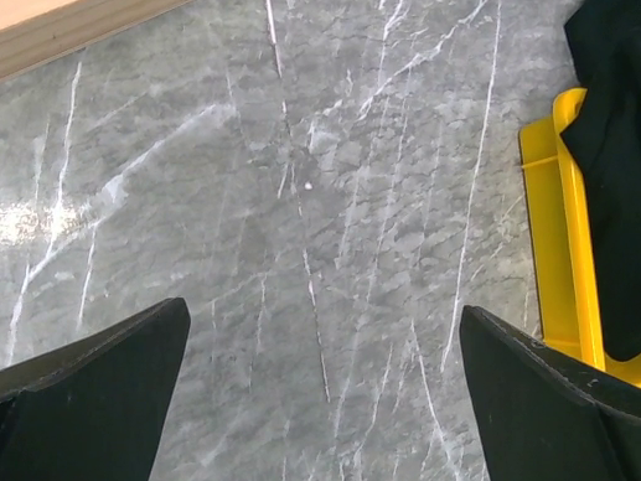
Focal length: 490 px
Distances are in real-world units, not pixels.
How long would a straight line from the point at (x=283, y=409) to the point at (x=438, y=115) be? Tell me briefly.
Roughly 252 mm.
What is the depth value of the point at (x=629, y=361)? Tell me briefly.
413 mm, roughly.
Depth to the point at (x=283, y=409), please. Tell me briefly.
317 mm.
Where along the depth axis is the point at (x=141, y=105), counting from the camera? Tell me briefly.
297 mm or so.
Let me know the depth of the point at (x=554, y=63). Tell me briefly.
About 446 mm from the camera.
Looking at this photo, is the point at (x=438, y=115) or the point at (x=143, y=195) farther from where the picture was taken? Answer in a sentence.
The point at (x=438, y=115) is farther.
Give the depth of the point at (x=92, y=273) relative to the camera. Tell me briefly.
Close to 280 mm.
